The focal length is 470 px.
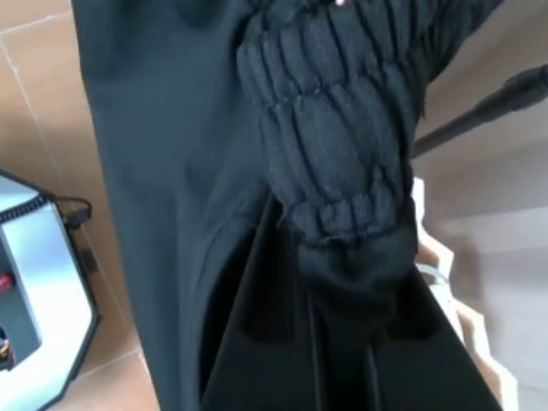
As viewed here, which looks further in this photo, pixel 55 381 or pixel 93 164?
pixel 93 164

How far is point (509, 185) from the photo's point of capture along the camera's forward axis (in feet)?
3.29

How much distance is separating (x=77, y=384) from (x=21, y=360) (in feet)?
0.96

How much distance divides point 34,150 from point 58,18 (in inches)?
13.81

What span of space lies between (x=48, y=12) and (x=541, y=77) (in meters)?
1.18

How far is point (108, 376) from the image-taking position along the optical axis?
1.12m

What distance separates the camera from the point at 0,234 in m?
0.85

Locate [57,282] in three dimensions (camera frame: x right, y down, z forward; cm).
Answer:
(-39.5, 14.1, 85.5)

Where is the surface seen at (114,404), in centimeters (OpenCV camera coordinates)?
(-38.3, 47.9, 111.3)

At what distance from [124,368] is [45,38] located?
2.765ft

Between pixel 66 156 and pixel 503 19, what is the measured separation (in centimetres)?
100.0

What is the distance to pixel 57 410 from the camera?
1085 millimetres

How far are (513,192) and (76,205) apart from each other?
2.997 ft

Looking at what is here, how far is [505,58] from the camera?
85.9 cm

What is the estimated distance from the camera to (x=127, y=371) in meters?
1.13

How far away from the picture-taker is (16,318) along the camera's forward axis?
0.85 m

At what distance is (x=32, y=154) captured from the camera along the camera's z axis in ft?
3.72

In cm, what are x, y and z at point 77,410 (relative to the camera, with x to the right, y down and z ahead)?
(-46.2, 48.4, 109.3)

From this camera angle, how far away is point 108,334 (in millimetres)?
1131

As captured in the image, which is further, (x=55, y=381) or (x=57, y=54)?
(x=57, y=54)
